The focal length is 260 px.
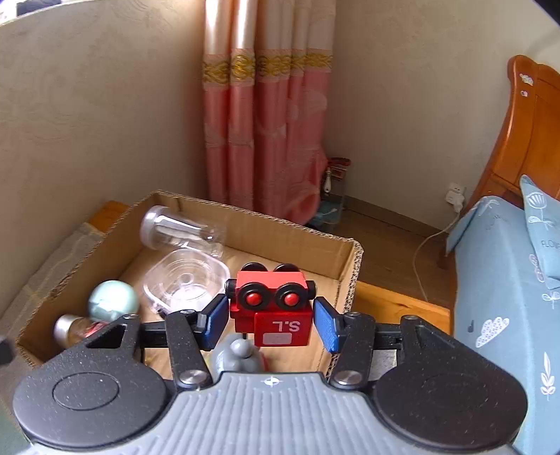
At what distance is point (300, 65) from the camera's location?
1.978ft

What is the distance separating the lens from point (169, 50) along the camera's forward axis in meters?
0.389

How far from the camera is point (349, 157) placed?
1.146m

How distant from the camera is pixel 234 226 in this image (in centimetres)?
28.7

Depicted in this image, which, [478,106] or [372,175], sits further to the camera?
[372,175]

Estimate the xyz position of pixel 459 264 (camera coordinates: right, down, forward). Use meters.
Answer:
(0.691, 0.133, 0.832)

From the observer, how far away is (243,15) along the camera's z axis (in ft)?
1.170

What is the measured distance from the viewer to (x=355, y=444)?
0.036 m

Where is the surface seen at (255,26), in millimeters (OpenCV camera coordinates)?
(-40, -374, 380)

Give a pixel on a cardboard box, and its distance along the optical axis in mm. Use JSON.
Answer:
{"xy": [252, 224], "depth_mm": 278}

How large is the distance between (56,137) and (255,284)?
1.206 ft

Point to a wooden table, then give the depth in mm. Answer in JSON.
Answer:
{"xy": [396, 305], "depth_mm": 282}

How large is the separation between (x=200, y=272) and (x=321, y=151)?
2.872 ft

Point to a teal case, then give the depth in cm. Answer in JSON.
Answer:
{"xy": [113, 302], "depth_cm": 20.6}

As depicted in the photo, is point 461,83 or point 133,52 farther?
point 461,83

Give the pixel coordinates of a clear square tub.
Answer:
[187,277]

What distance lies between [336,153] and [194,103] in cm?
77.8

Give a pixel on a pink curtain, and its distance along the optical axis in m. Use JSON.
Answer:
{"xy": [266, 122], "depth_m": 0.568}

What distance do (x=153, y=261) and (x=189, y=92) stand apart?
40.7 cm

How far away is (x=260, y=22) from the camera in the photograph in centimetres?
40.2

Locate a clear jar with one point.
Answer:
(181, 231)

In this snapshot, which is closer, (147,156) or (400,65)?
(147,156)

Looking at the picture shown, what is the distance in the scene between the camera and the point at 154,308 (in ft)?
0.739
